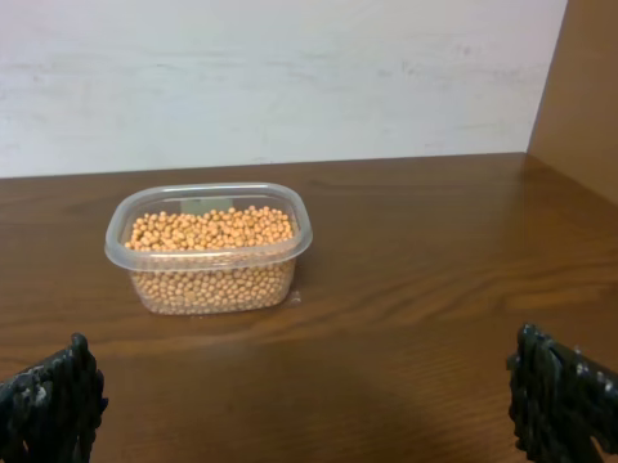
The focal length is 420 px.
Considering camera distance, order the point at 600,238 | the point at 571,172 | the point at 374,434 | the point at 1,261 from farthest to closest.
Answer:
the point at 571,172 → the point at 600,238 → the point at 1,261 → the point at 374,434

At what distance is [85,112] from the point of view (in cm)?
52.8

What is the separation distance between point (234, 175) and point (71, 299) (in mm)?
284

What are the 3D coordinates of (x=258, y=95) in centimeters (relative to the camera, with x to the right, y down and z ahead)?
(-7.0, -18.6, 56.8)

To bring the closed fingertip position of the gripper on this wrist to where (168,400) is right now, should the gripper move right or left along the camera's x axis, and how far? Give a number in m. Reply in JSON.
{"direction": "left", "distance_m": 0.090}

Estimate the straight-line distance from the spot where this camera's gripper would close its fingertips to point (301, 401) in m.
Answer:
0.20

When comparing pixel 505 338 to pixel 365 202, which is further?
pixel 365 202

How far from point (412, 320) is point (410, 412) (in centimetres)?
8.8

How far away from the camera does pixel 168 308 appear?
33.1cm

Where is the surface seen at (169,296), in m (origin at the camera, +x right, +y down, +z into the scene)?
(-0.109, 0.051, 0.323)

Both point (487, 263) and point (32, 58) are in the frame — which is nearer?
point (487, 263)

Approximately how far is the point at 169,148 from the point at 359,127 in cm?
27.8

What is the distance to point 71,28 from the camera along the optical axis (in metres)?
0.48

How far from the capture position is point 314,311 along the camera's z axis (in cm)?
35.1

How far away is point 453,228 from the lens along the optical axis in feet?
1.56

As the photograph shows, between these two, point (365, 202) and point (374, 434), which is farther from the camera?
point (365, 202)

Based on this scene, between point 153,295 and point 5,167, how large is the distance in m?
0.38

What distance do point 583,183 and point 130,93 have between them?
0.63 metres

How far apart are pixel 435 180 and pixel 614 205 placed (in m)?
0.22

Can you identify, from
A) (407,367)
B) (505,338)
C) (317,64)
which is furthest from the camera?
(317,64)

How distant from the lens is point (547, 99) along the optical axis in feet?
2.14

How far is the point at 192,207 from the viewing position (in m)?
0.38

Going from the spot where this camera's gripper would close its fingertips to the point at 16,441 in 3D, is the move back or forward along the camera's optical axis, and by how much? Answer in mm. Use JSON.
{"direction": "back", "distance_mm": 28}

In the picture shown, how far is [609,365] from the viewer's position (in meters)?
0.31

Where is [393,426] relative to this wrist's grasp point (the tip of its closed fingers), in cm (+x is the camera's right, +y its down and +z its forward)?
(5.6, 8.9, 17.0)

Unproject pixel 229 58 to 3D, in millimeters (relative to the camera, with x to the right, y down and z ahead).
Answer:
(-103, -224, 536)

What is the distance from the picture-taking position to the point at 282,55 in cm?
54.9
